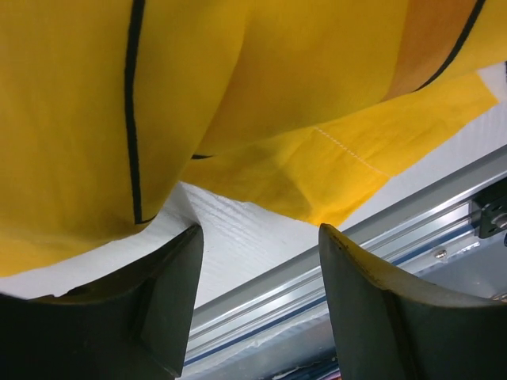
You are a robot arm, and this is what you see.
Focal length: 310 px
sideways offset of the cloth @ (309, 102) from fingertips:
Right: 1.3 centimetres
